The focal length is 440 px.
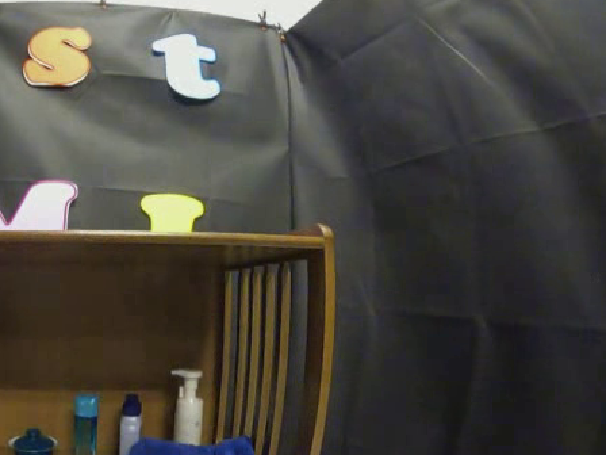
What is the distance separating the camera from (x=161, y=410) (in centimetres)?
67.5

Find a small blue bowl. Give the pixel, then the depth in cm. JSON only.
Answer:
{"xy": [34, 448], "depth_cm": 47.0}

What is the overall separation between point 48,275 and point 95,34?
923mm

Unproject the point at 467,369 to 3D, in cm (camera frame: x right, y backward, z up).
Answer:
(38.3, -86.5, -30.1)

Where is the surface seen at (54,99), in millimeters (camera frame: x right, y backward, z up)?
(-603, -999, 416)

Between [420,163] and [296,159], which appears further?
[296,159]

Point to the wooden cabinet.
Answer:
(298, 366)

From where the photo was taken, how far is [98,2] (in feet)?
3.815

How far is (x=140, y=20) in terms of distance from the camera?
1.213 meters

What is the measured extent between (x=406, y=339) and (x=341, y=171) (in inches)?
21.49

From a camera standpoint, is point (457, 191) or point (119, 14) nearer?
point (457, 191)

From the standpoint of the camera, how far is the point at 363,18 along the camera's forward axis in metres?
1.188

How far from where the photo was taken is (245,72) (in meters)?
1.335

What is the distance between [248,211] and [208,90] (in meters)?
0.432

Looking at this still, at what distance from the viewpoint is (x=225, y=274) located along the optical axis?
30.20 inches

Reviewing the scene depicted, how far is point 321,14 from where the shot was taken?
1337 mm

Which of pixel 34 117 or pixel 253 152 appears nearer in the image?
pixel 34 117

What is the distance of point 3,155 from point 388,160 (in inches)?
38.14

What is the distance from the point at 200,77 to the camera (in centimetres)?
124.4
